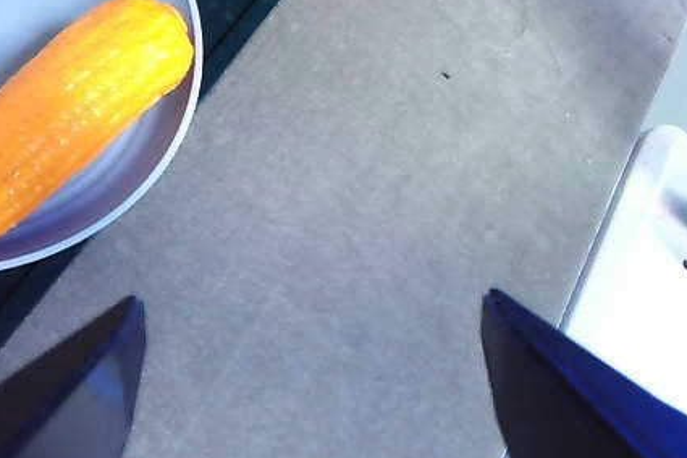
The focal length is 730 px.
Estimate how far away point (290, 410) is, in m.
0.342
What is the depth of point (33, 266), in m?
0.313
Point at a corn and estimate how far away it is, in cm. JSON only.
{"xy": [122, 55], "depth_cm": 30.7}
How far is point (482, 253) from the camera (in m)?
0.405
